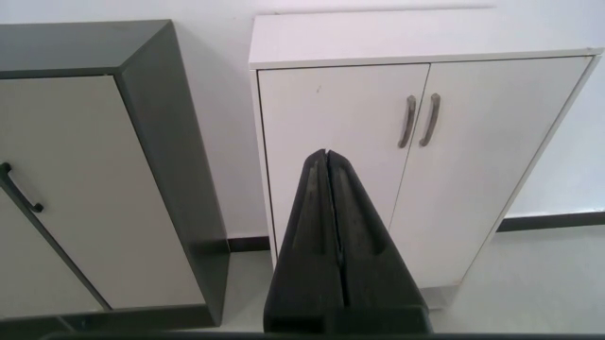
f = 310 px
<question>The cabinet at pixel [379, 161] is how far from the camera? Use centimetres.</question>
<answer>Approx. 50.6 cm.</answer>
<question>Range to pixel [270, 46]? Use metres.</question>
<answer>Approx. 0.438 m.</answer>
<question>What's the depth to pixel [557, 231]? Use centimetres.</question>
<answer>Approx. 106.5 cm.</answer>
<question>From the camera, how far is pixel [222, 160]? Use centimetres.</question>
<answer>Approx. 80.0 cm.</answer>
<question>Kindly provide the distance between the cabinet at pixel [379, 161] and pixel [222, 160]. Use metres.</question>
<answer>Approx. 0.445 m.</answer>
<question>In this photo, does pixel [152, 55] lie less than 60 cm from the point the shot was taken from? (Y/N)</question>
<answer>Y.</answer>
